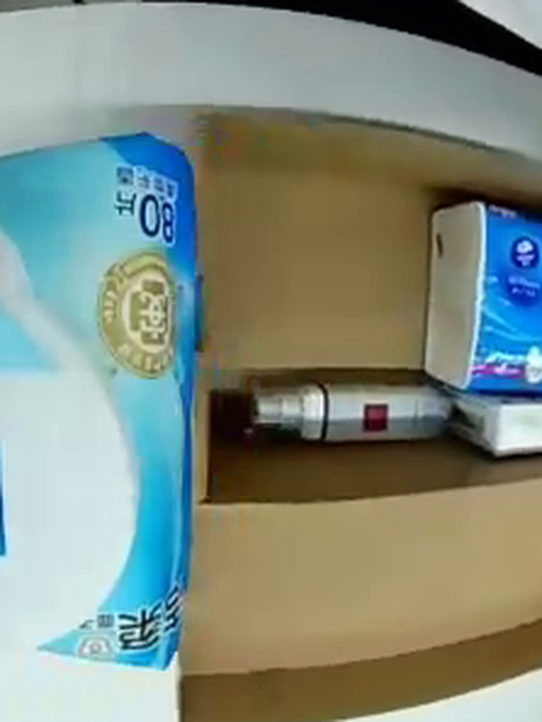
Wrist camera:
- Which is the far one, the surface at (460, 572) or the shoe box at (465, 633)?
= shoe box at (465, 633)
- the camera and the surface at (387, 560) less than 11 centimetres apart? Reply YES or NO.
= NO.
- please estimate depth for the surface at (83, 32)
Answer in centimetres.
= 23.2
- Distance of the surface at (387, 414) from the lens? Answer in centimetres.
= 27.3
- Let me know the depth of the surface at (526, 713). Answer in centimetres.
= 43.4
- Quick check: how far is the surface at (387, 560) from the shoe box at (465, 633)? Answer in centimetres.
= 13.3
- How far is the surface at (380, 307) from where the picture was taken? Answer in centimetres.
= 29.5
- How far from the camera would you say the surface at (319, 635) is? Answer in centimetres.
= 26.5
